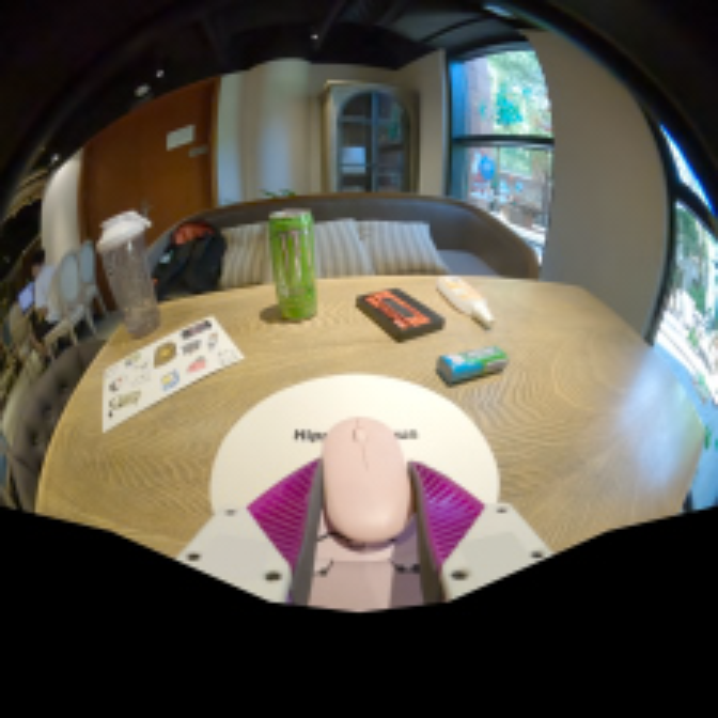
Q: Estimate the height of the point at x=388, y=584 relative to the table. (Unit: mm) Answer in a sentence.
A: It's 20mm up.
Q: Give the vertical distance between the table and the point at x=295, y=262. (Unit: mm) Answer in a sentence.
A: It's 87mm up.
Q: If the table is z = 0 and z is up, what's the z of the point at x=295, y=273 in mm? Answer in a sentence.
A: It's 72mm up.
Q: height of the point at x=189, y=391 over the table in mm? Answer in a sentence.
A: Its height is 0mm.
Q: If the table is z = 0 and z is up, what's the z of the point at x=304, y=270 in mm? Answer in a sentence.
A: Its height is 74mm.
